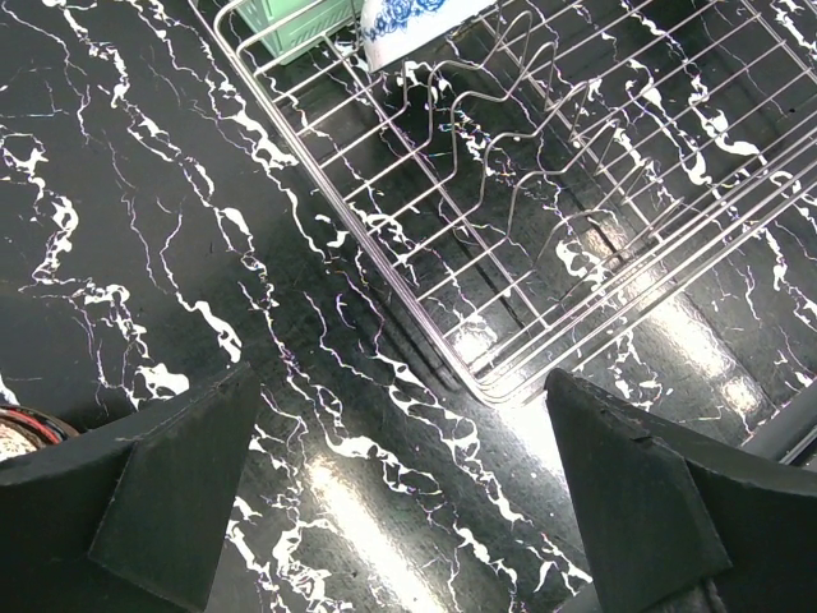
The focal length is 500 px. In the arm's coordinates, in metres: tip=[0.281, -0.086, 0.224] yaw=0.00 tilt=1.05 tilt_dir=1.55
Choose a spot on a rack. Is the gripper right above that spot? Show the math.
Rack: pixel (524, 275)
Spot straight below the gripper: (392, 391)
Offset right in the picture ≈ 0.098 m
Offset up in the picture ≈ 0.088 m
Picture right, in the arm's axes = (cos(yaw), sin(yaw)) = (cos(0.00), sin(0.00)) = (1.000, 0.000)
Picture up, in the arm's axes = (-sin(yaw), cos(yaw)) = (0.000, 1.000)
Move = offset right × picture right + offset up × picture up = 0.098 × (1.000, 0.000) + 0.088 × (0.000, 1.000) = (0.098, 0.088) m
Goal = tip + move = (0.281, -0.086) + (0.098, 0.088) = (0.379, 0.002) m
Distance to move = √(0.098² + 0.088²) = 0.132 m
Lined up (within 0.02 m)? 0.132 ≥ 0.02, so no
